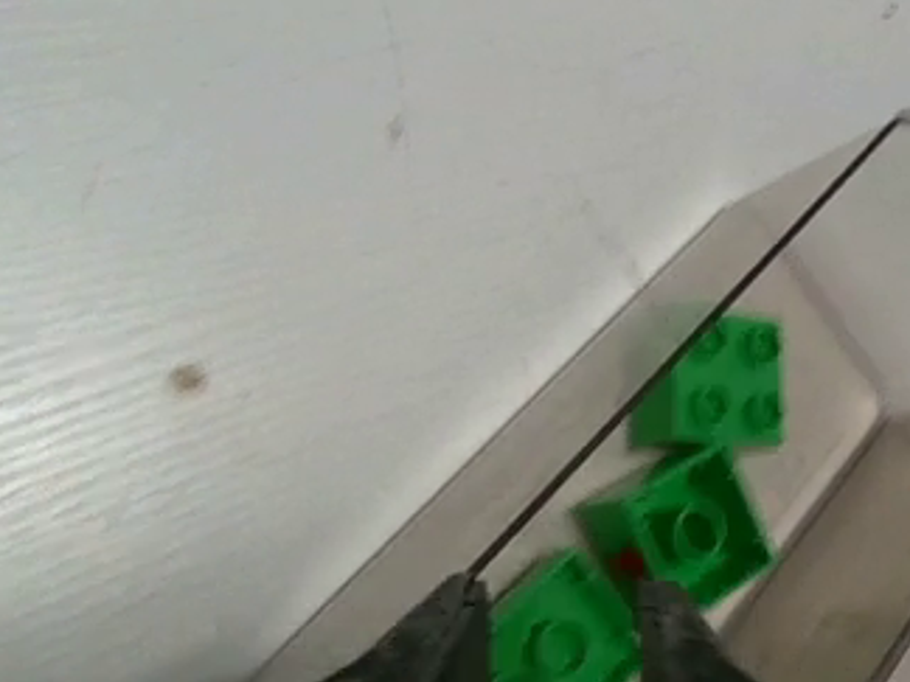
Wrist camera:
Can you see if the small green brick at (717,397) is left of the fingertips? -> No.
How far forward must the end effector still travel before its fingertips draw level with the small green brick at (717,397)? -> 0.095 m.
